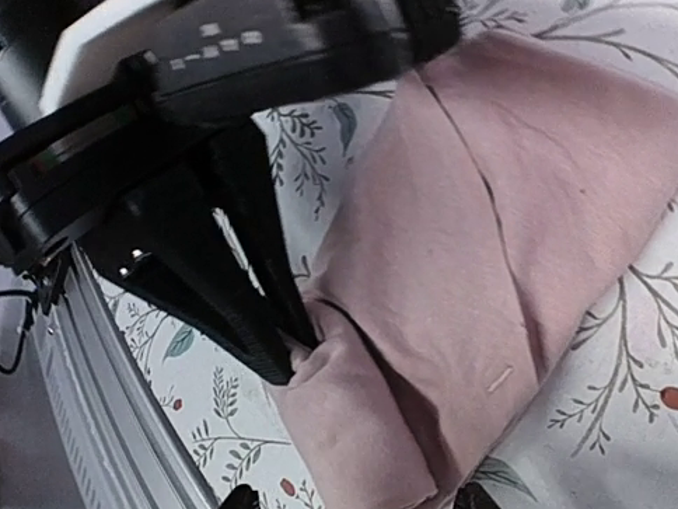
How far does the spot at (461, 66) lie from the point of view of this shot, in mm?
about 132 millimetres
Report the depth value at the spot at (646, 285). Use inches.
about 4.1 inches
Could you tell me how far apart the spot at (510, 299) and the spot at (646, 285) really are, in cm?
about 3.7 centimetres
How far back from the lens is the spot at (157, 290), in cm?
about 15.0 centimetres
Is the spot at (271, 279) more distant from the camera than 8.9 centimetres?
yes
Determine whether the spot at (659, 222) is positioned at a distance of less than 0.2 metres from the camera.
yes
